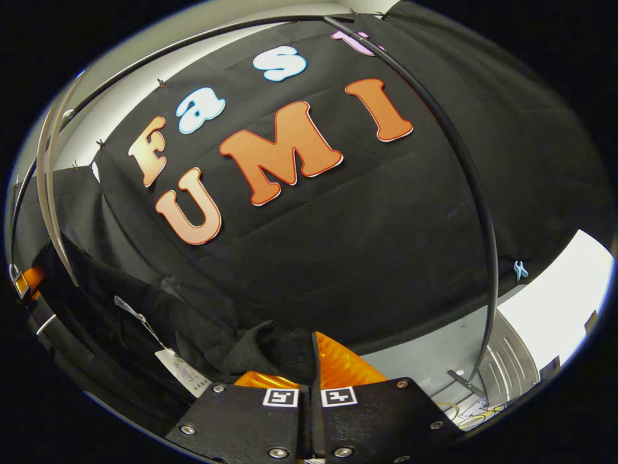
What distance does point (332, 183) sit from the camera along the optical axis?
0.70 m

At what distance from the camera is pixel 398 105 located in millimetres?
615

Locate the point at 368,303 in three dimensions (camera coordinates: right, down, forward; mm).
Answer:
(266, 360, 835)

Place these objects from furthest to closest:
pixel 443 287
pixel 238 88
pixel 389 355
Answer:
pixel 389 355, pixel 443 287, pixel 238 88

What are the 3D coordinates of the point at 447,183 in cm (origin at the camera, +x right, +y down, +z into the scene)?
(55.3, -22.4, 66.6)

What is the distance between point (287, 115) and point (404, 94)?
1.674 ft

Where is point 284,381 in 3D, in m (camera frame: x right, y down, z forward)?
(-0.012, 0.086, 0.077)

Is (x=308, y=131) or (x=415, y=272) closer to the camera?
(x=308, y=131)

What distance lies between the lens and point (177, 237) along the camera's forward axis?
77.3 centimetres

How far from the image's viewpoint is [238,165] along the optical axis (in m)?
0.70

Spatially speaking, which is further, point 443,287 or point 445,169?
point 443,287

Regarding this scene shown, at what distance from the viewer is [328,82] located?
1.988 feet

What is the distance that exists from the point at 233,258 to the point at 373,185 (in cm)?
63.6

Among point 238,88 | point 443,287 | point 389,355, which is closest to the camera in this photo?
point 238,88

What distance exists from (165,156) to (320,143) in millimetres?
673

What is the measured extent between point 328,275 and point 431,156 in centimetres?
68.3

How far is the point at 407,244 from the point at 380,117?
566 mm

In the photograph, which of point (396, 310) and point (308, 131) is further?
point (396, 310)

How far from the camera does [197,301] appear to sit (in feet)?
2.73

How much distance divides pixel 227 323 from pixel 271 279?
404 mm

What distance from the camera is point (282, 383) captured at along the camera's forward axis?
7.5 cm

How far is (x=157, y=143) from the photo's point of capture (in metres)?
0.65

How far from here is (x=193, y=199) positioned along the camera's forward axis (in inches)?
29.14
